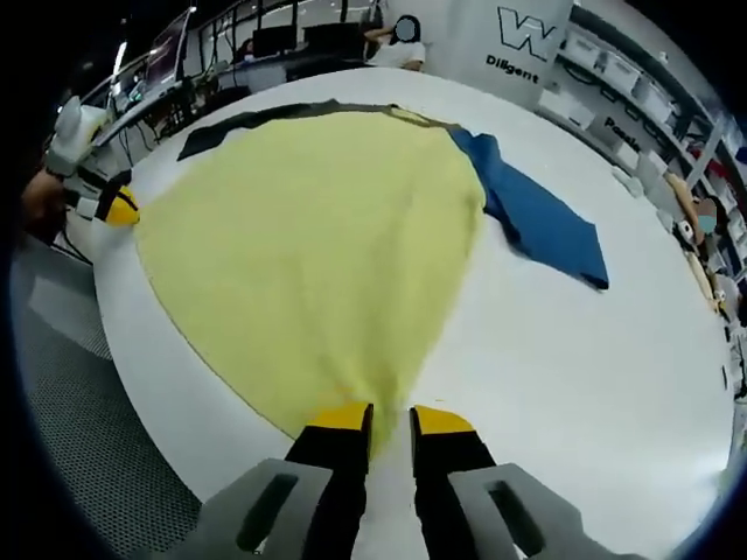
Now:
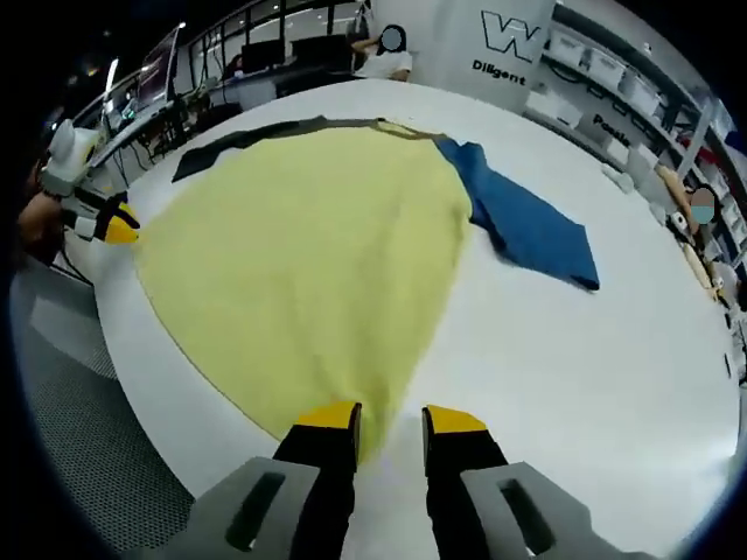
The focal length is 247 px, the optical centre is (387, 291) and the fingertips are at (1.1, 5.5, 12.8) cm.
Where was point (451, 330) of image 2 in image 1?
[461, 322]
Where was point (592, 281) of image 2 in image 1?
[601, 280]
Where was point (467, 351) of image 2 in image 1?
[477, 344]
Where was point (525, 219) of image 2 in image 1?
[538, 214]
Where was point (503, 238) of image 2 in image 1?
[517, 230]
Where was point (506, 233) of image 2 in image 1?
[520, 226]
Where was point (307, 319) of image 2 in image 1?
[315, 304]
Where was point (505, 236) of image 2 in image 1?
[519, 228]
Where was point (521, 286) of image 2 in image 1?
[532, 280]
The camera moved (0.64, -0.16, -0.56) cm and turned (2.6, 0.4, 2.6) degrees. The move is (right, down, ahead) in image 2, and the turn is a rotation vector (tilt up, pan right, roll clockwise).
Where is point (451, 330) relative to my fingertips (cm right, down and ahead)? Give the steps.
Match in image 1: (461, 322)
Lens distortion: too large to triangulate
Depth ≈ 16.3 cm
Right of the camera = (x - centre x) · depth / focal length = (451 - 387) · 16.3 / 247 = 4.2 cm
Down from the camera = (y - centre y) · depth / focal length = (330 - 291) · 16.3 / 247 = 2.6 cm
From the fingertips = (right, down, depth) - fingertips = (4.2, 2.6, 16.3) - (1.1, 5.5, 12.8) = (3.1, -2.9, 3.5) cm
Is that point where the fingertips would close? no
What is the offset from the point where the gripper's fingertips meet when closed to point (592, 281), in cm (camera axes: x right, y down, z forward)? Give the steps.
Match in image 1: (601, 280)
Lens distortion: too large to triangulate
Depth ≈ 19.2 cm
Right of the camera ≈ 21.4 cm
Down from the camera ≈ -1.1 cm
From the fingertips = (right, down, depth) - fingertips = (21.4, -1.1, 19.2) - (1.1, 5.5, 12.8) = (20.3, -6.6, 6.4) cm
Is that point where the fingertips would close? no
